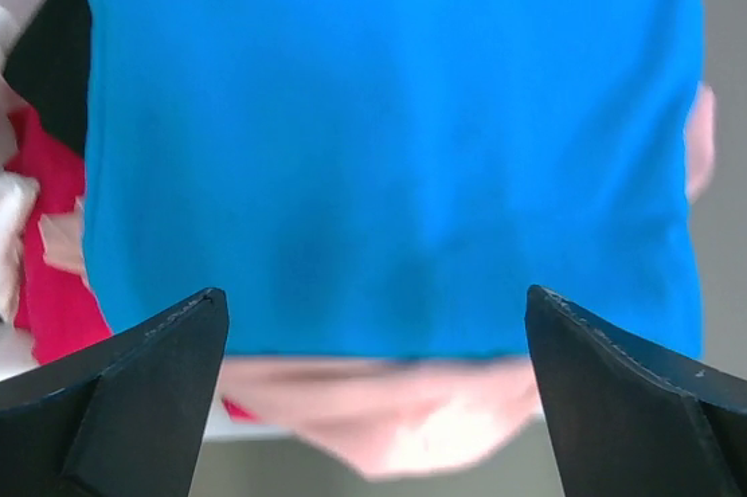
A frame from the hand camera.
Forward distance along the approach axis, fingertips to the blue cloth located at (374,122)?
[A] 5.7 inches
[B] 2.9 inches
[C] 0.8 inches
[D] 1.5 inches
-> B
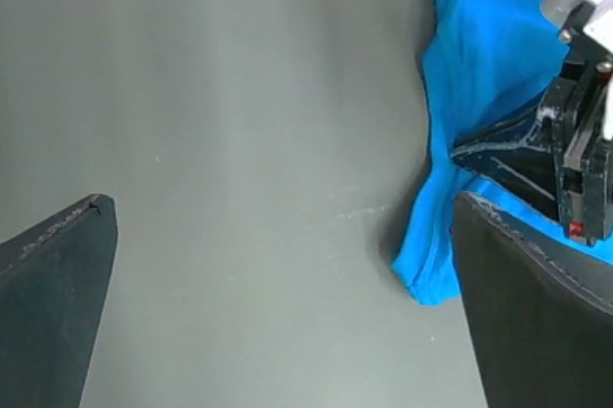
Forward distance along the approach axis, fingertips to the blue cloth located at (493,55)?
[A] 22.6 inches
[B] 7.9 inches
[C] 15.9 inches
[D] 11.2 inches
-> B
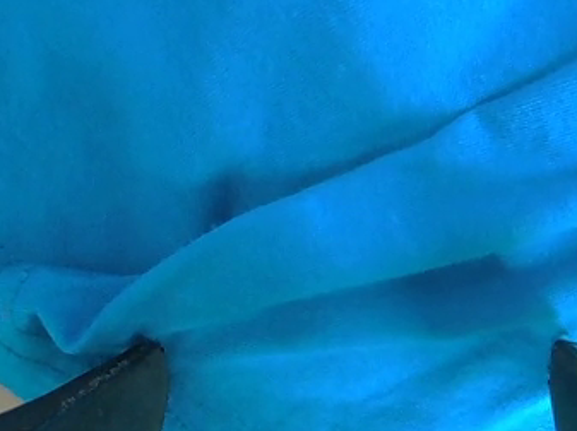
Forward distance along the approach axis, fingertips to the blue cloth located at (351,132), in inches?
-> 0.7 inches
